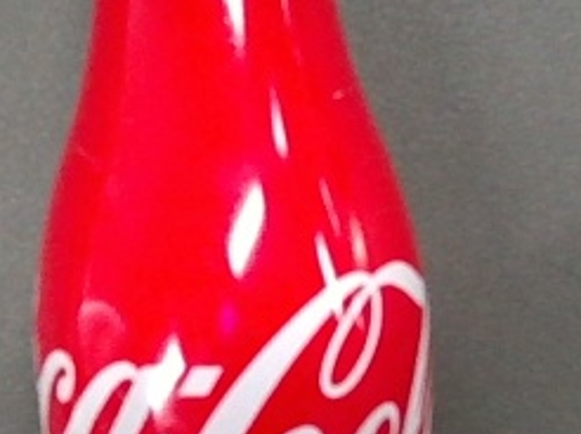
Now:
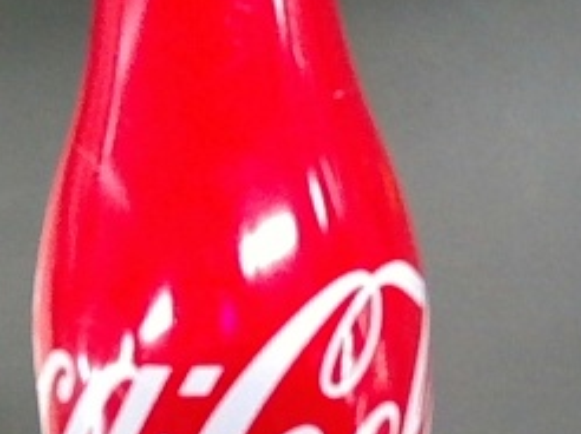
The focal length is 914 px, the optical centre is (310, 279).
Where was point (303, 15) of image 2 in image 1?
moved
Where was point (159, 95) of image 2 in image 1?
moved
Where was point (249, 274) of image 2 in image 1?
moved
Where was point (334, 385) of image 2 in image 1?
moved
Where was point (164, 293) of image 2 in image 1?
moved
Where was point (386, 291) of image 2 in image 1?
moved
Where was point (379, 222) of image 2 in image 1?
moved
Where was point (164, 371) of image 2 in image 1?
moved
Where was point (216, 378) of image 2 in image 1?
moved
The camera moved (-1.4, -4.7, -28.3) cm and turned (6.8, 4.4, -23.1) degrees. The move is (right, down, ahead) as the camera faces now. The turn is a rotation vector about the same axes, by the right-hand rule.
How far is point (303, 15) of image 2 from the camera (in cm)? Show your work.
In image 1: it moved, so can't triangulate
Depth by eye ≈ 10.3 cm
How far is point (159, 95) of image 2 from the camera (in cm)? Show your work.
In image 1: it moved, so can't triangulate
Depth by eye ≈ 9.9 cm
